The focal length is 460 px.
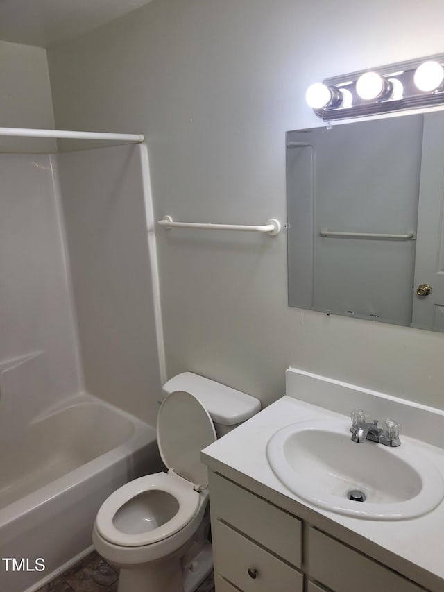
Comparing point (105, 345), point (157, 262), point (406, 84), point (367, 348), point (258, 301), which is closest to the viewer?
point (406, 84)

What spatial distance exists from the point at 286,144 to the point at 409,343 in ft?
2.50

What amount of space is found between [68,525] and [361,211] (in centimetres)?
179

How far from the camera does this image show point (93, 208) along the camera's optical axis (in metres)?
2.40

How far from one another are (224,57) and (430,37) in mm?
728

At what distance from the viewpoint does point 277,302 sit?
1.73 m

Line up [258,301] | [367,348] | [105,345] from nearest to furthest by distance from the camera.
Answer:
[367,348] → [258,301] → [105,345]

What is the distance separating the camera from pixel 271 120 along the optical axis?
158cm

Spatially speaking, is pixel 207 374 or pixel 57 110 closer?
pixel 207 374

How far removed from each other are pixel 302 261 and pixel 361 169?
37 centimetres

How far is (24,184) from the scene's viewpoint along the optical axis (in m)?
2.48

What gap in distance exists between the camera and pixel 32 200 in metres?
2.52

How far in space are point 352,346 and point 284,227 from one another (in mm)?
476

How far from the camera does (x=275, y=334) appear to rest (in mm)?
1771

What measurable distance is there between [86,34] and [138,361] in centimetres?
161

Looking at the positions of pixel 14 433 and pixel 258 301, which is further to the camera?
pixel 14 433

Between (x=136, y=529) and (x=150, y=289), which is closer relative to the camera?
(x=136, y=529)

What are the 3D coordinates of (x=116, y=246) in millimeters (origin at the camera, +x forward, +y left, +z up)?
(2332, 536, 250)

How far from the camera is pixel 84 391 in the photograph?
2.87m

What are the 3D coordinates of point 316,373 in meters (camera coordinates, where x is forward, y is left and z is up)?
(1.68, -0.34, -0.28)

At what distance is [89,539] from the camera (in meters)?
2.13

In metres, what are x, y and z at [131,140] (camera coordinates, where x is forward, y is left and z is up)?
(1.99, 0.39, 0.67)

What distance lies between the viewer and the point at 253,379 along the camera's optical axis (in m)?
1.90
